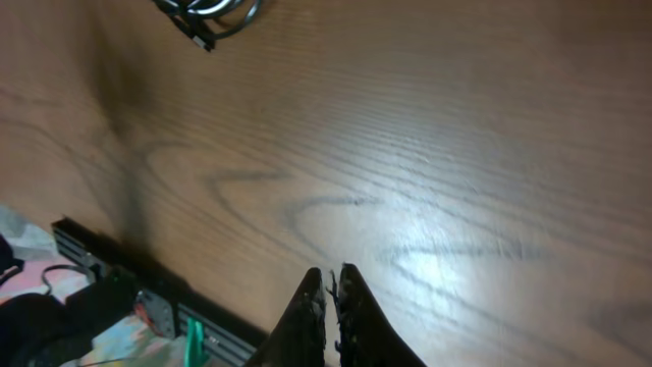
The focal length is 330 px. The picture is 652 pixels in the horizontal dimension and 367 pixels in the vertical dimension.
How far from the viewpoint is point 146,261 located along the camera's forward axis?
0.46 meters

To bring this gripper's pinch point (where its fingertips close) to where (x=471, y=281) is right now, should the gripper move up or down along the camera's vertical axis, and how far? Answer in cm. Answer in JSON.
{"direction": "down", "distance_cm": 3.7}

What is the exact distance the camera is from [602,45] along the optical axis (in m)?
0.17

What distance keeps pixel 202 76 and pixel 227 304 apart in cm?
25.8

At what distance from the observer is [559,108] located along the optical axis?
0.596 ft

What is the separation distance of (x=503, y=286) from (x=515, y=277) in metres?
0.01

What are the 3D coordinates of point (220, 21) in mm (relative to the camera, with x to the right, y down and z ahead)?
(-85, -133, 274)

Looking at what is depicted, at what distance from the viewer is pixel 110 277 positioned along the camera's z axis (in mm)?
443

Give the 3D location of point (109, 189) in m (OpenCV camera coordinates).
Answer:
(-0.289, 0.010, 0.444)

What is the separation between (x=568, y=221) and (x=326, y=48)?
7.57 inches

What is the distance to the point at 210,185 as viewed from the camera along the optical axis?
34.3 cm

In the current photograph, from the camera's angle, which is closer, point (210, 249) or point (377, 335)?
point (377, 335)

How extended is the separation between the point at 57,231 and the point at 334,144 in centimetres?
52.5

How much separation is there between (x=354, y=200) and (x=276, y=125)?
3.54 inches

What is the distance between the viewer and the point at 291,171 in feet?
0.94

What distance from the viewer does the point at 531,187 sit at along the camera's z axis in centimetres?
20.0

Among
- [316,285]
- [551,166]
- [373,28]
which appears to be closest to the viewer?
[316,285]

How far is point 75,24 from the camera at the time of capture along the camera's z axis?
0.37m

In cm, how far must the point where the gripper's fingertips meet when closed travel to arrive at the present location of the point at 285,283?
25.1

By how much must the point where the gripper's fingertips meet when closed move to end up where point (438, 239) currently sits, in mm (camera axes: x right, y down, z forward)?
(84, 7, 145)

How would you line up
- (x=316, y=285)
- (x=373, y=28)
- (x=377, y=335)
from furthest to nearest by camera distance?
1. (x=373, y=28)
2. (x=316, y=285)
3. (x=377, y=335)

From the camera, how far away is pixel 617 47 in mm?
163

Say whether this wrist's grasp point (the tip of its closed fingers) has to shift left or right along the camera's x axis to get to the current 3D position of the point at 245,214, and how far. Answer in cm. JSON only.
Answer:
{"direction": "left", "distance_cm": 7.8}

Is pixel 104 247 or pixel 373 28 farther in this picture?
pixel 104 247

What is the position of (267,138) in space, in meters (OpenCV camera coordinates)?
(-0.048, -0.038, 0.287)

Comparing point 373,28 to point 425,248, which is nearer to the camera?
point 373,28

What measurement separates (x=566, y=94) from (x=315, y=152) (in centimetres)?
16.7
